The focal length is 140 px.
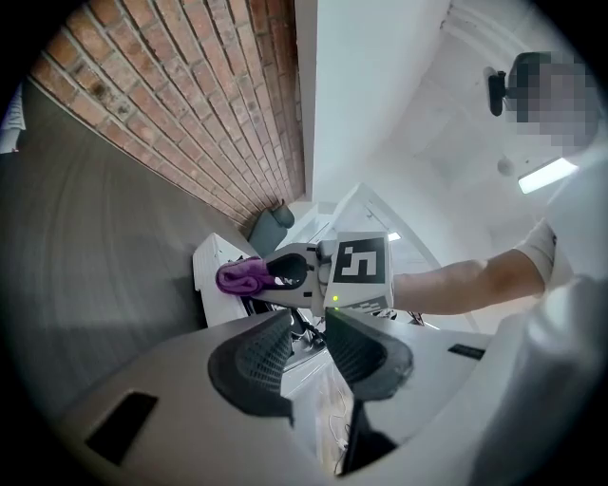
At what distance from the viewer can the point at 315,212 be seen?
1.808m

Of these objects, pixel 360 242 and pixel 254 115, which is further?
pixel 254 115

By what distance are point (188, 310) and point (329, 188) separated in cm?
164.5

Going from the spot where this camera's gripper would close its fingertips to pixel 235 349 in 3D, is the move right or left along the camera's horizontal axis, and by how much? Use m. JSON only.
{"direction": "left", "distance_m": 0.042}

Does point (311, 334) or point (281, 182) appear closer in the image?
point (311, 334)

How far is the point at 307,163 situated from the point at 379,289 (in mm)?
1063

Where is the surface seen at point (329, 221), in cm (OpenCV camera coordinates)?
(45.5, -34.6, 282.6)

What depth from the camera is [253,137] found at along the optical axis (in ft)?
1.890

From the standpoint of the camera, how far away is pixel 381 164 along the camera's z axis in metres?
1.738

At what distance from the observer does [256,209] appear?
110.7 centimetres

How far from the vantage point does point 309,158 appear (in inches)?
35.93

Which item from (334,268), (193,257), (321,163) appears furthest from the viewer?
(321,163)

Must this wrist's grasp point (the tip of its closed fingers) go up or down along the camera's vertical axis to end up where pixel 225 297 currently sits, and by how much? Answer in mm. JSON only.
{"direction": "down", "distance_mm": 30}

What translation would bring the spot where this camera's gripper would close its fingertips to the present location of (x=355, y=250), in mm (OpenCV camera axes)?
(46, -41, 42)

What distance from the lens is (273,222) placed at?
3.895 ft

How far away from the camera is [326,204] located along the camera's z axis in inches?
64.59

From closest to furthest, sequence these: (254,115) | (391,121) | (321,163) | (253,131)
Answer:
(254,115)
(253,131)
(321,163)
(391,121)

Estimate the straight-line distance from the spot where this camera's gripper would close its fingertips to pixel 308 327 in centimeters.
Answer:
23.6

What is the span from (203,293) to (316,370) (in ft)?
0.743

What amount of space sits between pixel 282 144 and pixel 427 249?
6.728 feet

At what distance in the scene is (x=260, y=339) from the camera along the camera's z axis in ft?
0.237

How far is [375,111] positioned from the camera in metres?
0.883

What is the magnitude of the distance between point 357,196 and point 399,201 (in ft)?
6.874

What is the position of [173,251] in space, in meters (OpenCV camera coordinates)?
(-0.280, 0.026, 0.240)

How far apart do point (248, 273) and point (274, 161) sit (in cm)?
84.6

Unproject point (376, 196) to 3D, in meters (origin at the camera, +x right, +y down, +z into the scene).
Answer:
(0.899, -0.551, 1.696)

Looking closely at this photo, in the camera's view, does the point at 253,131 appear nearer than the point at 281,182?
Yes
